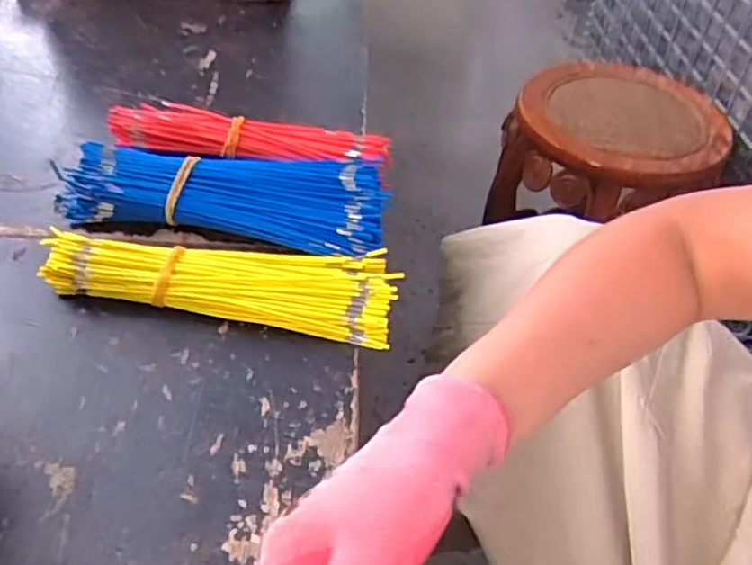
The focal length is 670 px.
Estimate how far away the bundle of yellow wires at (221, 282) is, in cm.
47.6
